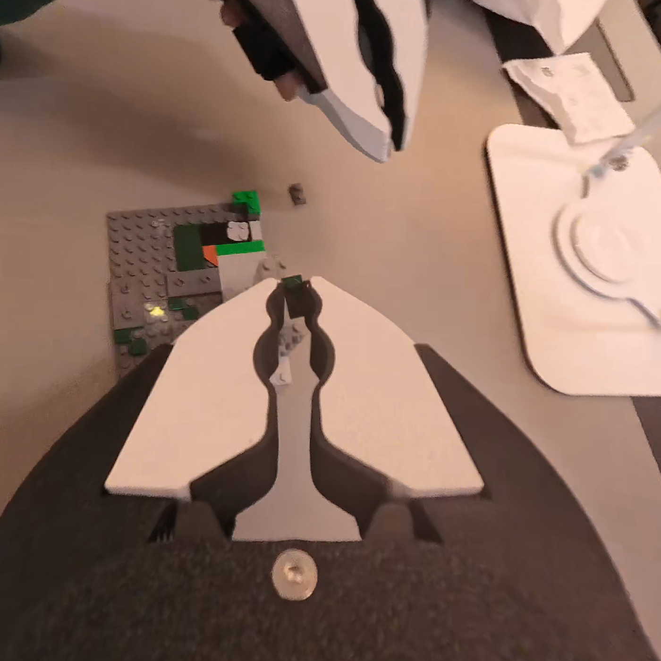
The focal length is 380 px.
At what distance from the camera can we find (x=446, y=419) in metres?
0.080

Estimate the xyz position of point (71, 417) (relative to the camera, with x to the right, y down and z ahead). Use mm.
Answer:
(-145, 48, 201)

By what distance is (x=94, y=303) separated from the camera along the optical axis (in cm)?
21.7

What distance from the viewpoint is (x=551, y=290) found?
301mm

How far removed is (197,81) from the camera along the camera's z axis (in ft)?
0.892

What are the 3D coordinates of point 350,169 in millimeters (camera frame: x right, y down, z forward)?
(12, -125, 287)

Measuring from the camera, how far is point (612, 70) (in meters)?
0.392

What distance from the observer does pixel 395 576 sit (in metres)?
0.052

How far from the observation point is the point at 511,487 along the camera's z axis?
6.9cm

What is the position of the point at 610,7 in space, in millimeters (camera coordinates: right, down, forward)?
(296, -349, 419)

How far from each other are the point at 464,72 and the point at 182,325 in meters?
0.335

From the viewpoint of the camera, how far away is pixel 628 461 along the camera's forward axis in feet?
0.940

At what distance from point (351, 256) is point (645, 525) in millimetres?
259

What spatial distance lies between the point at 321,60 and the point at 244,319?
0.427ft

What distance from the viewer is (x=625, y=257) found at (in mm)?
317

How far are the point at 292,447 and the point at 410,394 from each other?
160 mm

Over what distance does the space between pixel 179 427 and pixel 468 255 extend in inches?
10.59
